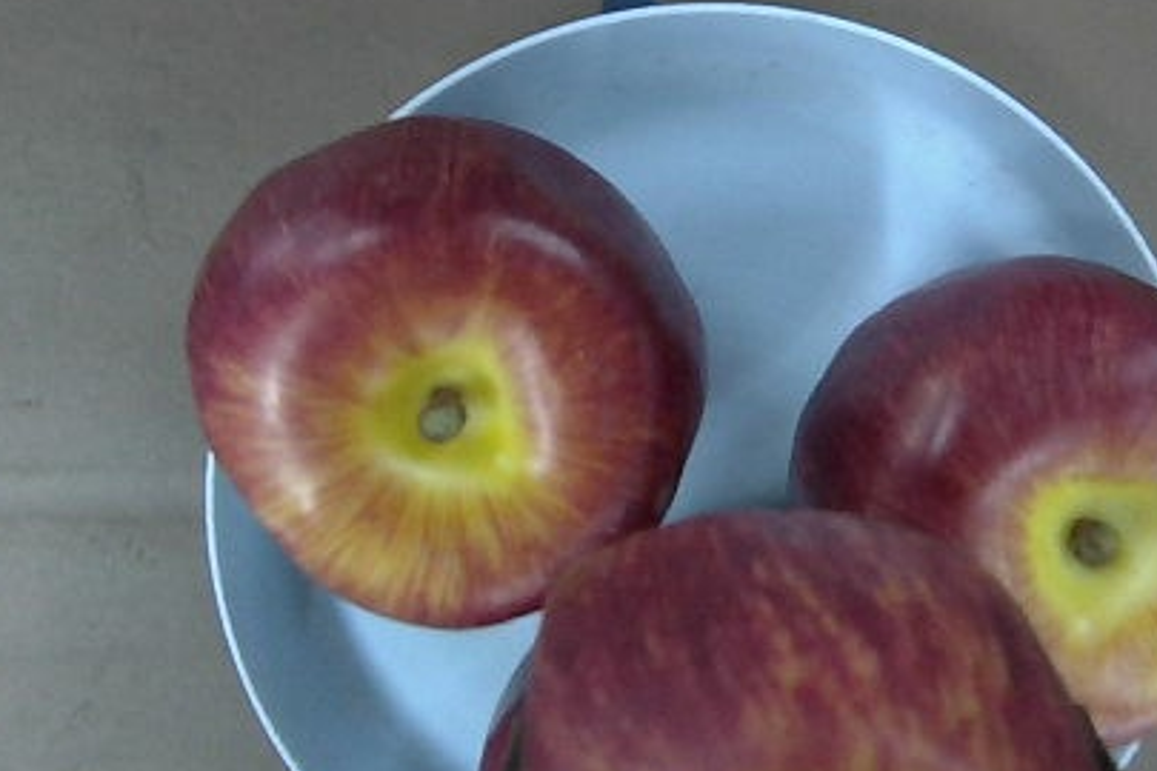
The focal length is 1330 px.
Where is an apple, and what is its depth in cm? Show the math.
Pixel: (449, 378)
Opposite edges: (247, 498), (643, 222)
Span in pixels = √((643 - 247)² + (498 - 222)²) = 483 px
True span ≈ 7.0 cm
Depth = focal length × true span / span in pixels = 1330 × 7.0 / 483 = 19.3 cm
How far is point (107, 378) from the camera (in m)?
0.257
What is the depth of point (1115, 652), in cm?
19.3
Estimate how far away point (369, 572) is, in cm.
18.8
